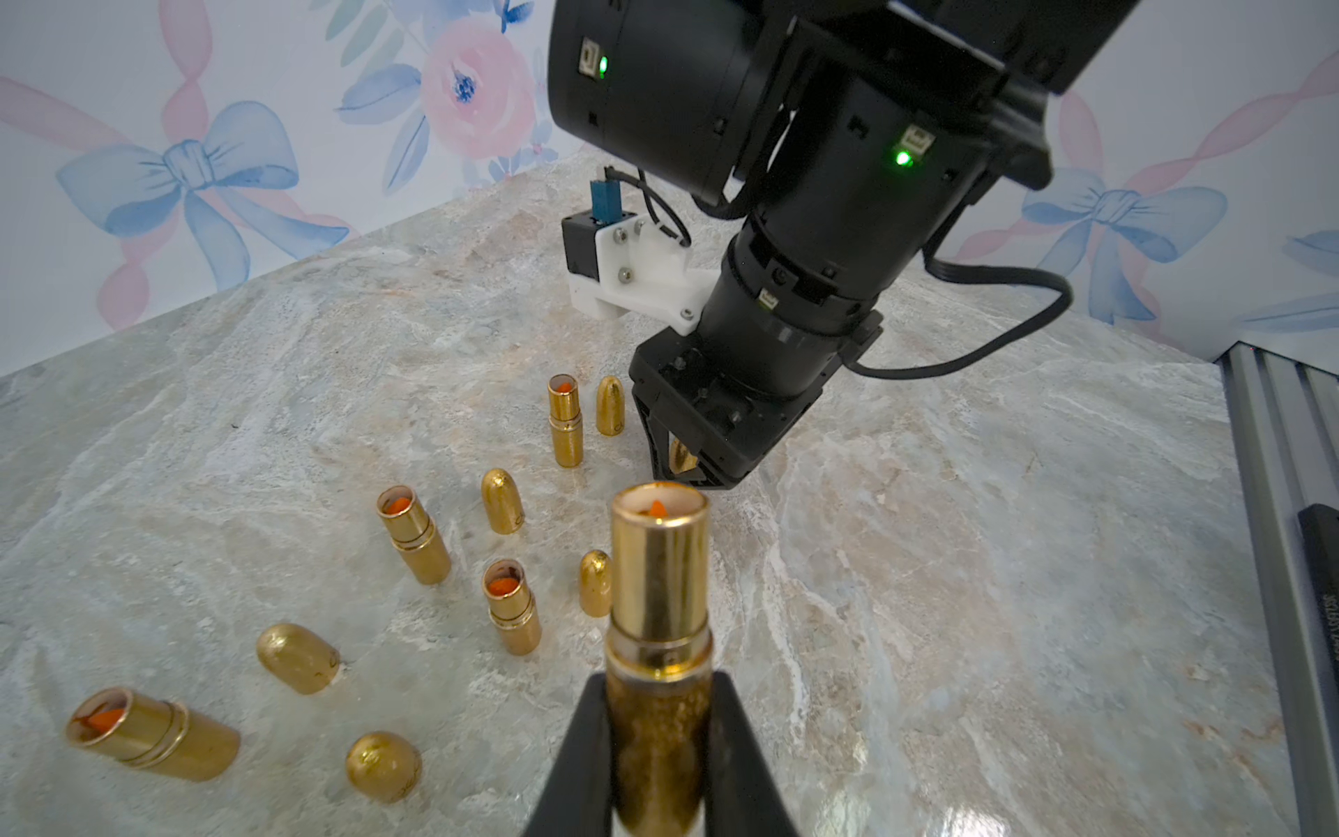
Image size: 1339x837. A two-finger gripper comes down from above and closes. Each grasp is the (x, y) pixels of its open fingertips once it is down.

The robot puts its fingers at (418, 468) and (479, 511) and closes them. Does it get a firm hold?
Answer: No

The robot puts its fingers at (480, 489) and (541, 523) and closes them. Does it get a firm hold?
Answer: Yes

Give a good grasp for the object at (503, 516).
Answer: [[468, 525], [541, 499]]

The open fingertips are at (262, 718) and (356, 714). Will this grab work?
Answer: No

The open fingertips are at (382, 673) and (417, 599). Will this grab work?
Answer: No

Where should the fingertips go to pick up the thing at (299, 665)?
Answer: [[288, 707], [329, 626]]

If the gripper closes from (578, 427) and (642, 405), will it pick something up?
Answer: No

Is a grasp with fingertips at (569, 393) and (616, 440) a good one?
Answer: No

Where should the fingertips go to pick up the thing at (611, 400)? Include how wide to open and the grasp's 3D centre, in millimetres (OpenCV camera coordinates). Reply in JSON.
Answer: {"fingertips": [[587, 393], [636, 440]], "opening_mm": 52, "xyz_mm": [-33, -5, 315]}

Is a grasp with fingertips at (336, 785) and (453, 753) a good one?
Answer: Yes

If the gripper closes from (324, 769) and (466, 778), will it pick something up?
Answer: Yes

